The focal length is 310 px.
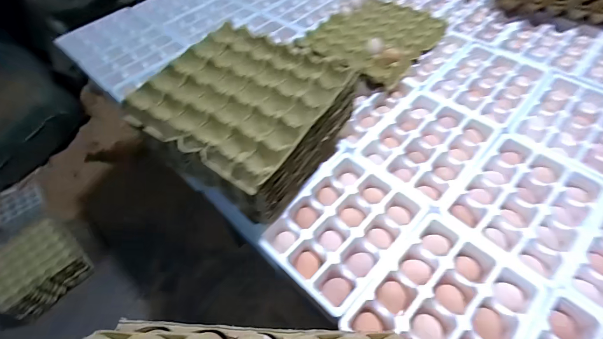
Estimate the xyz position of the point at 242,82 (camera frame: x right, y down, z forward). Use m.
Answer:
(-0.102, -0.150, 0.538)

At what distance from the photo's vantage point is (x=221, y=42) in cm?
58.7

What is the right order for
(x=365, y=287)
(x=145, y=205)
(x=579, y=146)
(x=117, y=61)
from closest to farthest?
(x=365, y=287), (x=579, y=146), (x=117, y=61), (x=145, y=205)

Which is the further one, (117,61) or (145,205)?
(145,205)

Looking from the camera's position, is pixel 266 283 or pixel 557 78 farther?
pixel 266 283

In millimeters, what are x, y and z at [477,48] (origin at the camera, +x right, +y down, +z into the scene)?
(445, -306, 795)

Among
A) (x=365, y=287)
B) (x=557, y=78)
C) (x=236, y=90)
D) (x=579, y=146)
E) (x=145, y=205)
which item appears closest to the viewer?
(x=365, y=287)

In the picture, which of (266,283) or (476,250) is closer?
(476,250)

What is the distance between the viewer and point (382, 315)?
0.45 meters

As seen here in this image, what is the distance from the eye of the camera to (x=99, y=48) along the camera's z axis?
2.993 ft

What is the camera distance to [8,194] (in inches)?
59.23

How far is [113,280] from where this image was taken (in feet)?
4.98

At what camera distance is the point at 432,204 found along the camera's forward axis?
0.54m

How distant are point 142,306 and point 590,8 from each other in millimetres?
1742

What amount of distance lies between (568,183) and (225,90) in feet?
2.07

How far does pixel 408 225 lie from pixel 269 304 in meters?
0.99

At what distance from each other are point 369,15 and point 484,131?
17.01 inches

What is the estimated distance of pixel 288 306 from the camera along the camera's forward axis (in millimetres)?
1344

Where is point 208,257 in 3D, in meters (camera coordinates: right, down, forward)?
(-0.408, 0.384, 1.372)

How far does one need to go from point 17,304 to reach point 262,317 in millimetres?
913

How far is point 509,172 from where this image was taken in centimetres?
58.1

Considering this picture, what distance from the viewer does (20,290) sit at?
1.18 meters

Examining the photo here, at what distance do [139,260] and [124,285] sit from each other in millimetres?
161
